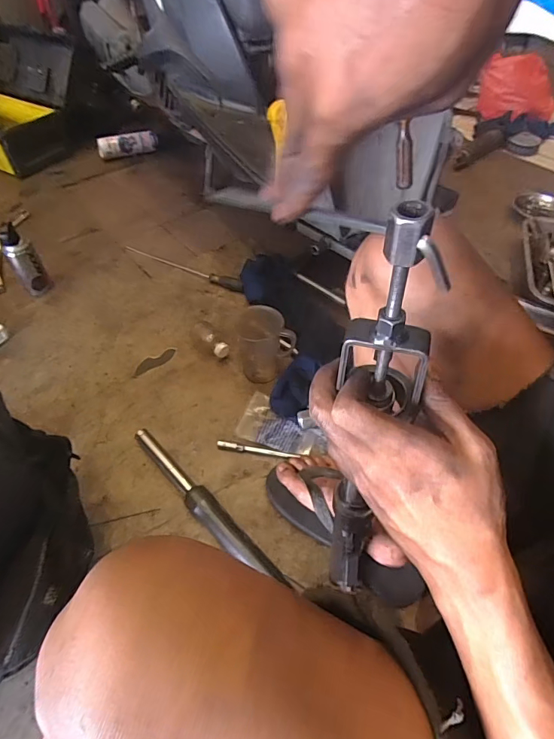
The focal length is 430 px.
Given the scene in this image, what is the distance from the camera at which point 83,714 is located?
0.173m

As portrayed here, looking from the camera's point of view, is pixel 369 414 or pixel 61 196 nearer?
pixel 369 414

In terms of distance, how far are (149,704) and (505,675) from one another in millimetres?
175

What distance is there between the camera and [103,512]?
69.5 centimetres

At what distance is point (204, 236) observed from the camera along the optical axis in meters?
1.242

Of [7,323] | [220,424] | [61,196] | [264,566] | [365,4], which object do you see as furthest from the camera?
[61,196]

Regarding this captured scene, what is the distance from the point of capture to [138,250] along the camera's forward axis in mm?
1207

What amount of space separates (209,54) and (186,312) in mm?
595

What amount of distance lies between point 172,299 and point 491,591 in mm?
962

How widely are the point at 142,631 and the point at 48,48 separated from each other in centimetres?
232.8

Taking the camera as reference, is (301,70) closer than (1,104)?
Yes

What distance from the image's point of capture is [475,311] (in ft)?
1.122

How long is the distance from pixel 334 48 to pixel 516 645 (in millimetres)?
278

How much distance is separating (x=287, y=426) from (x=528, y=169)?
143.5 centimetres

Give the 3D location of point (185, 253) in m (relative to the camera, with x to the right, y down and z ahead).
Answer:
(-0.256, -0.323, 1.190)

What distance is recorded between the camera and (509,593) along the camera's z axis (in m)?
0.225

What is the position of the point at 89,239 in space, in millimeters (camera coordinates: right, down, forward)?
(-542, -376, 1233)

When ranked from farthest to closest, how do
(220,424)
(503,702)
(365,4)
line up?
(220,424)
(503,702)
(365,4)

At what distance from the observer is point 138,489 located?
0.723 metres

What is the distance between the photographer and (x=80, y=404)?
2.766 feet

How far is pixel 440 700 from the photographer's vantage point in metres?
0.239

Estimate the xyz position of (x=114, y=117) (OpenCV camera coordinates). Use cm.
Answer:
(-72.5, -112.8, 190.0)

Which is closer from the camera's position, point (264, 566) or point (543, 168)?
point (264, 566)
